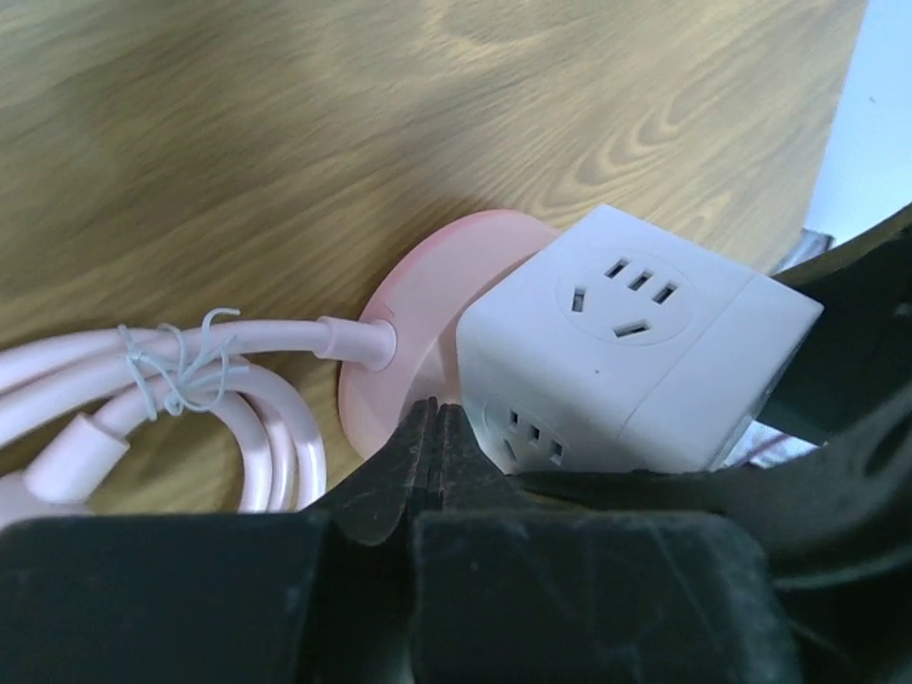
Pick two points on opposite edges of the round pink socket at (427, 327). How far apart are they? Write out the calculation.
Physical span ≈ 8.2 cm
Opposite edges: (356, 450), (495, 211)
Span in pixels = √((495 − 356)² + (450 − 211)²) = 276 px
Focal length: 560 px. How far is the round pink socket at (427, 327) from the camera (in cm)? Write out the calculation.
Distance = focal length × physical span ÷ span in pixels = 560 × 8.2 ÷ 276 = 16.6 cm
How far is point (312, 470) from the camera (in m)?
0.149
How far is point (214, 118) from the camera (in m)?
0.113
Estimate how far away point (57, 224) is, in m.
0.102
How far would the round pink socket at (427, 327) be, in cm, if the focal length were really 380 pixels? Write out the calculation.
Distance = focal length × physical span ÷ span in pixels = 380 × 8.2 ÷ 276 = 11.3 cm
